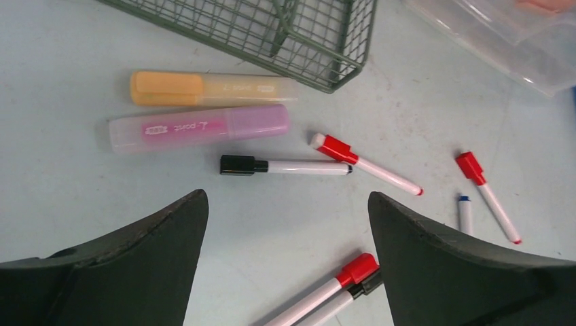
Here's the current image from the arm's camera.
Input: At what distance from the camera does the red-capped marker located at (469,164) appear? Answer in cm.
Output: 28.0 cm
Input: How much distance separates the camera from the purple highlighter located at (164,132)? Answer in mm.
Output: 187 mm
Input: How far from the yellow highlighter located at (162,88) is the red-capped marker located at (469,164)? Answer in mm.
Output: 276 mm
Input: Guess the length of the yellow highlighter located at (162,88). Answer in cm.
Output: 11.7 cm
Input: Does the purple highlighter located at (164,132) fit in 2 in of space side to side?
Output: Yep
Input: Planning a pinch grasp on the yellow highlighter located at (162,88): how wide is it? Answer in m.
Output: 0.023 m
